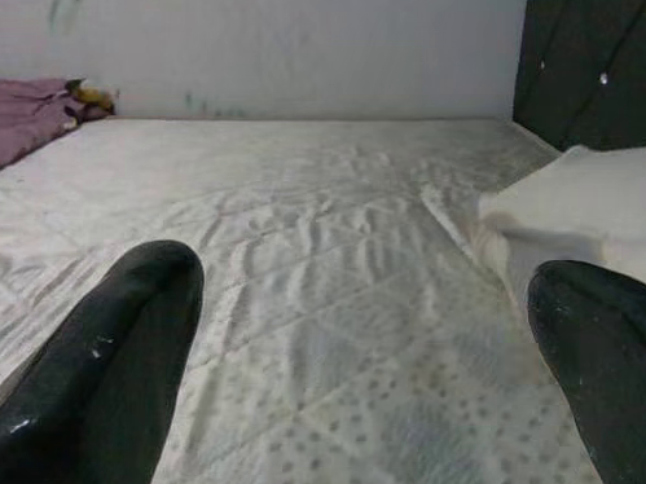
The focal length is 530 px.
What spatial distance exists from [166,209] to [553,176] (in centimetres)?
52.9

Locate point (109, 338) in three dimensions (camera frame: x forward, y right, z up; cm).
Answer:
(6.7, -2.7, -1.2)

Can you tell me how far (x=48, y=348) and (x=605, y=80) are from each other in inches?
39.01

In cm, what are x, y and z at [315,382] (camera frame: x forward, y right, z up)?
(43.2, -0.6, -11.4)

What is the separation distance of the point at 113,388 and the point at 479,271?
0.585m

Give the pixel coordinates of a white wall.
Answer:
(241, 7)

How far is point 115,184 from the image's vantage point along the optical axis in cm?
88.0

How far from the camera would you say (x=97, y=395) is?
2.43 inches

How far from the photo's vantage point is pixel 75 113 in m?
1.268

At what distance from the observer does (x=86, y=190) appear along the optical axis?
2.804 feet

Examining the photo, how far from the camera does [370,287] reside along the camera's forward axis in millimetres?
574

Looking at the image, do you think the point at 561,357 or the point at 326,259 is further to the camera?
the point at 326,259

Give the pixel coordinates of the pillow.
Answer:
(644, 202)

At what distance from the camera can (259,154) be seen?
3.432 ft

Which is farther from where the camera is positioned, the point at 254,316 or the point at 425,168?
the point at 425,168

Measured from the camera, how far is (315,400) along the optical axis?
16.23 inches

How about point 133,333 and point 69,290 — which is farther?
point 69,290

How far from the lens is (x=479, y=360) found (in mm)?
463

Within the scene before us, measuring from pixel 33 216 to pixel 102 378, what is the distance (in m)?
0.791
